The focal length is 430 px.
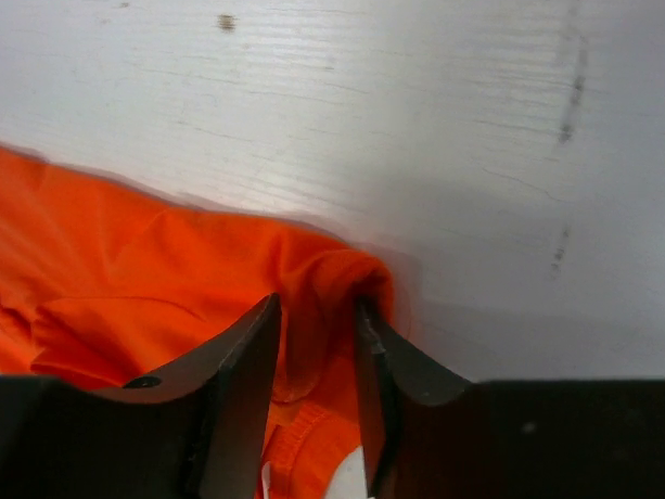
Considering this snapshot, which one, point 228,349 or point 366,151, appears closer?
point 228,349

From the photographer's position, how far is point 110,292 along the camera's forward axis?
216 millimetres

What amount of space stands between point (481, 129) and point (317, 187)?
5.7 centimetres

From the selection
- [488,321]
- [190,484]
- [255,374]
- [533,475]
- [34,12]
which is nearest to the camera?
[533,475]

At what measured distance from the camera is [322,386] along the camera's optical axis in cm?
16.0

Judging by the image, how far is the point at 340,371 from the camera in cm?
15.6

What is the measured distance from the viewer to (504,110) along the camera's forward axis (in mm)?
107

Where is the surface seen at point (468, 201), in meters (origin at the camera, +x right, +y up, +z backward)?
(0.038, 0.014, -0.119)

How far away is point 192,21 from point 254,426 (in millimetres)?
139

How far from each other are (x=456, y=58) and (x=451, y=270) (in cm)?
5.9

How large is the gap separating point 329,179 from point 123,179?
119 mm

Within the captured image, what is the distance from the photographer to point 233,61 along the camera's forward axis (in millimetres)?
148

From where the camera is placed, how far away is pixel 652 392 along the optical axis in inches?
1.31

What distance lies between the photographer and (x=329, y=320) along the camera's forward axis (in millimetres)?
147

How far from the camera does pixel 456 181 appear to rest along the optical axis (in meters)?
0.120

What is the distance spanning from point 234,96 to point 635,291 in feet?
0.450

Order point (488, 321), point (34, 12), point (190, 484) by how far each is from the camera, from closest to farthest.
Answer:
point (190, 484) < point (488, 321) < point (34, 12)

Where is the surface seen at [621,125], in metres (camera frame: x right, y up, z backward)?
(0.065, 0.028, -0.095)

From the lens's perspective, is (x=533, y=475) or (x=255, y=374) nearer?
(x=533, y=475)

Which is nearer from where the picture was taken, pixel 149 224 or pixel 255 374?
pixel 255 374

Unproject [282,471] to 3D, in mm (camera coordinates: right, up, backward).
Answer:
(-23, -102, -191)

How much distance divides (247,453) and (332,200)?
0.084m

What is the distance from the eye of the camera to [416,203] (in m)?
0.128
